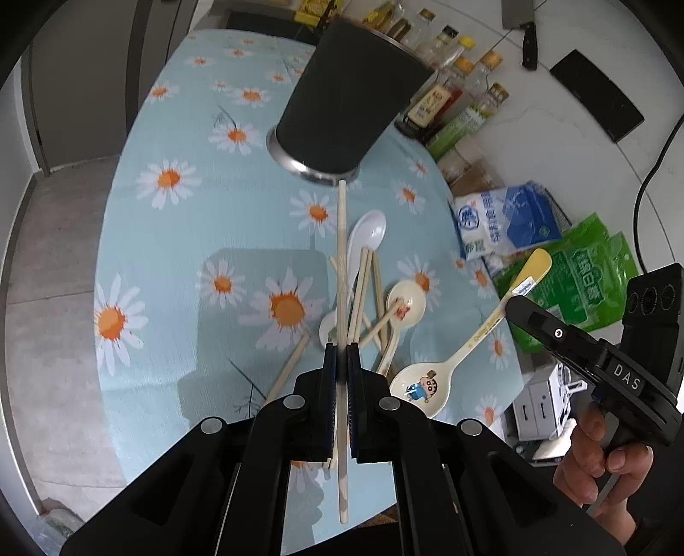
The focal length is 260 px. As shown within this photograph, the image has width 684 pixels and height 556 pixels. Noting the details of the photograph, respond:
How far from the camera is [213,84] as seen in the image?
0.258 m

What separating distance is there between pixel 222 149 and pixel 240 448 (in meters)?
0.265

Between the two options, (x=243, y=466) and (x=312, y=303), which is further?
(x=312, y=303)

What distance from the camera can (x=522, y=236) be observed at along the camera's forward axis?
31.6cm

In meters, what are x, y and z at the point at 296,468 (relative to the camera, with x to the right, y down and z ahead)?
(-0.032, 0.126, 0.150)

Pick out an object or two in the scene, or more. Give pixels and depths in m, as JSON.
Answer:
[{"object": "bench", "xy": [171, 257], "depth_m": 0.165}, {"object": "black holder", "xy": [346, 111], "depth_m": 0.196}]

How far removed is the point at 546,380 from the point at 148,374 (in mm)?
1943

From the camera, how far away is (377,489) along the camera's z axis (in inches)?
6.51

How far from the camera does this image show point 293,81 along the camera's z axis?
348 millimetres

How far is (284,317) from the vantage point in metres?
0.192

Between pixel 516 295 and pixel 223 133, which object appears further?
pixel 223 133

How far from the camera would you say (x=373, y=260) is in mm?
249

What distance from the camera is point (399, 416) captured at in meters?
0.073

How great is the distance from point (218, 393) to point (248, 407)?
0.072 feet

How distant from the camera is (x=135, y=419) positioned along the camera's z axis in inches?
4.39

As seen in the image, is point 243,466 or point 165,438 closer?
point 243,466

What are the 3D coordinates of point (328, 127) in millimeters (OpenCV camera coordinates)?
(-13, -146, 212)

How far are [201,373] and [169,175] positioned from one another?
173mm
